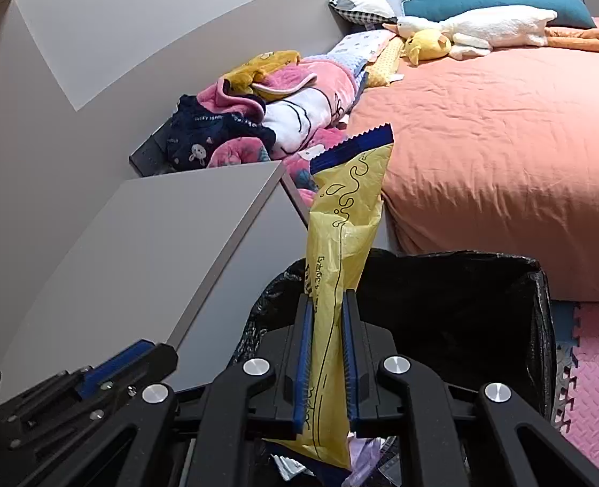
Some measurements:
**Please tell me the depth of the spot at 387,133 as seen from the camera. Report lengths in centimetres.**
It's 13.1cm away.

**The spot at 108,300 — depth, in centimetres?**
Depth: 40.5cm.

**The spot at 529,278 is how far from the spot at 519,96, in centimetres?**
Around 82.4cm, point to point.

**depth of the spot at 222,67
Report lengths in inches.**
Depth: 36.4in.

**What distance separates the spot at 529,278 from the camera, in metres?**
The spot at 529,278 sits about 0.263m away.

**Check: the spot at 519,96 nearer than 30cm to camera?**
No.

